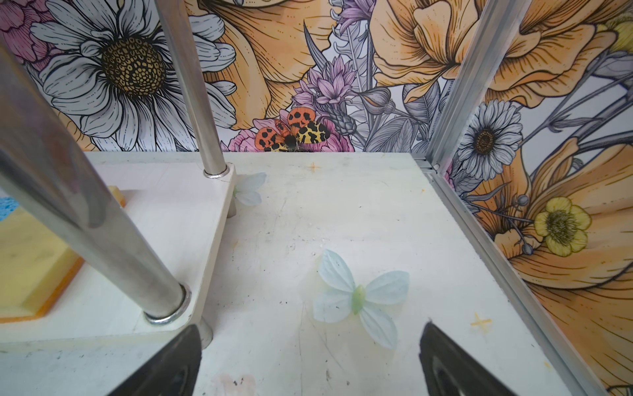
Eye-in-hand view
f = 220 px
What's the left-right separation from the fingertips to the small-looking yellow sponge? 17.9 centimetres left to line up with the small-looking yellow sponge.
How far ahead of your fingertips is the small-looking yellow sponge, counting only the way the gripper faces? Close to 6.5 centimetres.
